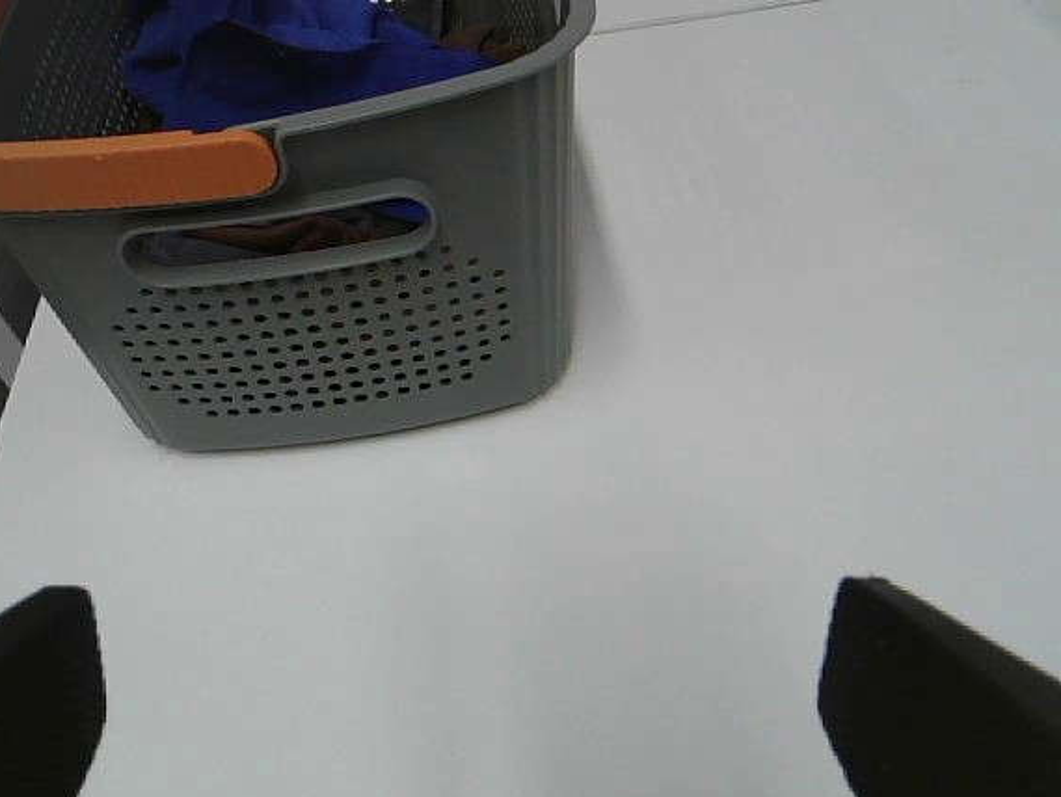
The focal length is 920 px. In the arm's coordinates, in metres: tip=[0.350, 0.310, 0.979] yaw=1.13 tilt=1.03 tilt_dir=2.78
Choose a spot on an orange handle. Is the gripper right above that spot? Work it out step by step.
Orange handle: pixel (174, 166)
Going straight down, the gripper lands: below the picture
Error right in the picture ≈ -0.105 m
Error up in the picture ≈ 0.207 m
Picture right, in the arm's axes = (cos(yaw), sin(yaw)) = (cos(1.13), sin(1.13)) = (0.427, 0.904)
Picture up, in the arm's axes = (-sin(yaw), cos(yaw)) = (-0.904, 0.427)
Move = error right · picture right + error up · picture up = -0.105 · (0.427, 0.904) + 0.207 · (-0.904, 0.427) = (-0.232, -0.007) m
New position = tip + move = (0.350, 0.310) + (-0.232, -0.007) = (0.118, 0.303) m
Length of the move = √((-0.232)² + (-0.007)²) = 0.232 m
Lined up (within 0.02 m)? 0.232 ≥ 0.02, so no
